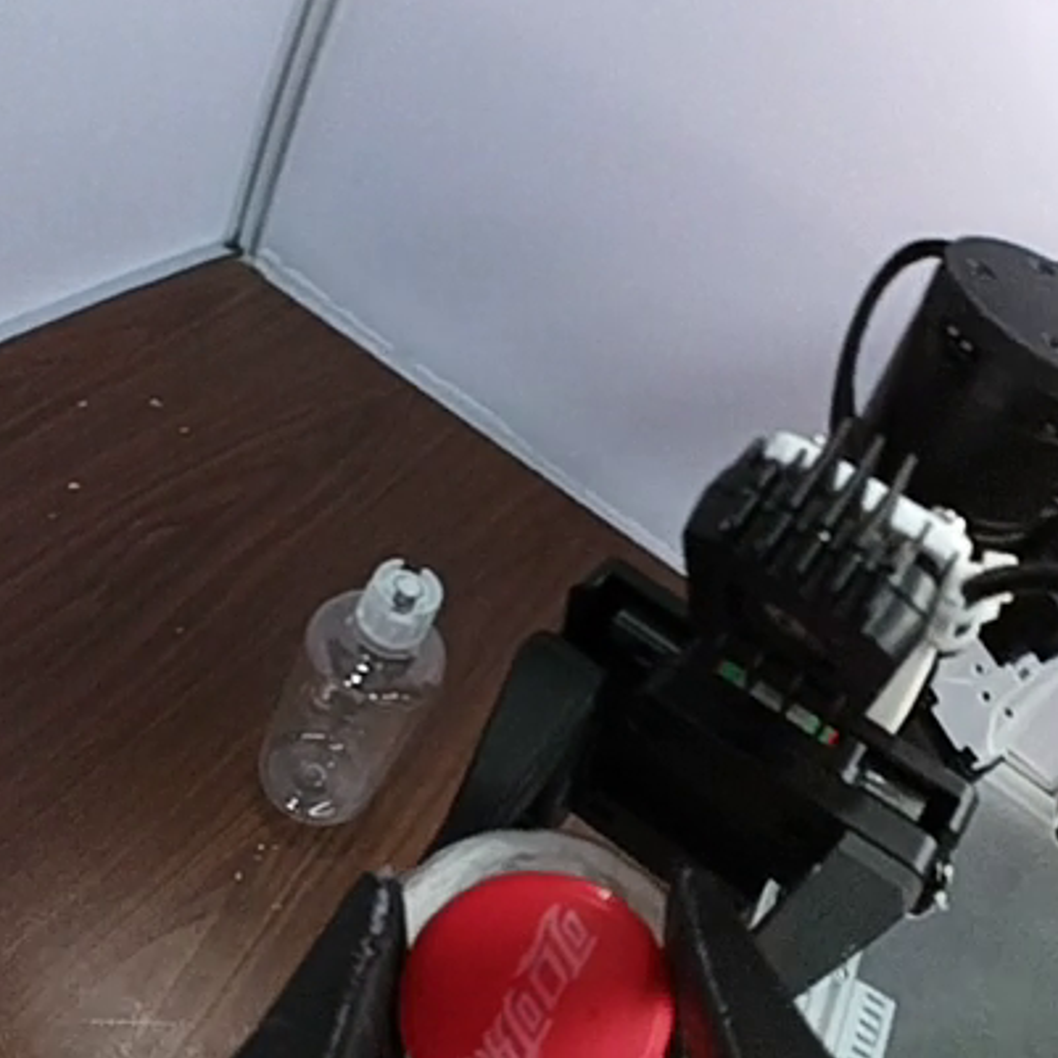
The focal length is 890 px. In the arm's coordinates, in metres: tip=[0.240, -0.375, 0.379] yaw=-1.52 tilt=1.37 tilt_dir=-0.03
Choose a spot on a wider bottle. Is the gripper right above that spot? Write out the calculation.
Wider bottle: at (362, 684)
Going straight down, the gripper lands at: (535, 913)
Gap right in the picture ≈ 0.009 m (measured parallel to the ground, though from here the point appears left of the landing spot)
Gap up in the picture ≈ 0.203 m
Picture right, in the arm's axes = (cos(yaw), sin(yaw)) = (cos(-1.52), sin(-1.52)) = (0.051, -0.999)
Picture up, in the arm's axes = (-sin(yaw), cos(yaw)) = (0.999, 0.051)
Move = gap right × picture right + gap up × picture up = 0.009 × (0.051, -0.999) + 0.203 × (0.999, 0.051) = (0.203, 0.001) m
Target = tip + move = (0.240, -0.375) + (0.203, 0.001) = (0.443, -0.374) m
Distance to move = √(0.203² + 0.001²) = 0.203 m
Lined up (within 0.02 m)? 0.203 ≥ 0.02, so no
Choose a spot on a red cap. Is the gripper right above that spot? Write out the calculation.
Red cap: at (534, 966)
Going straight down, the gripper lands at: (535, 913)
Gap right in the picture ≈ -0.004 m
Gap up in the picture ≈ -0.010 m
Picture right, in the arm's axes = (cos(yaw), sin(yaw)) = (cos(-1.52), sin(-1.52)) = (0.051, -0.999)
Picture up, in the arm's axes = (-sin(yaw), cos(yaw)) = (0.999, 0.051)
Move = gap right × picture right + gap up × picture up = -0.004 × (0.051, -0.999) + (-0.010) × (0.999, 0.051) = (-0.010, 0.003) m
Target = tip + move = (0.240, -0.375) + (-0.010, 0.003) = (0.230, -0.372) m
Distance to move = √((-0.010)² + 0.003²) = 0.010 m
Lined up (within 0.02 m)? 0.010 < 0.02, so yes
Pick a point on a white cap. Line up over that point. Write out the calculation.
White cap: at (399, 605)
Going straight down, the gripper lands at: (535, 913)
Gap right in the picture ≈ 0.012 m (measured parallel to the ground, though from here the point appears left of the landing spot)
Gap up in the picture ≈ 0.216 m
Picture right, in the arm's axes = (cos(yaw), sin(yaw)) = (cos(-1.52), sin(-1.52)) = (0.051, -0.999)
Picture up, in the arm's axes = (-sin(yaw), cos(yaw)) = (0.999, 0.051)
Move = gap right × picture right + gap up × picture up = 0.012 × (0.051, -0.999) + 0.216 × (0.999, 0.051) = (0.216, -0.001) m
Target = tip + move = (0.240, -0.375) + (0.216, -0.001) = (0.456, -0.376) m
Distance to move = √(0.216² + (-0.001)²) = 0.216 m
Lined up before moving (within 0.02 m)? 0.216 ≥ 0.02, so no
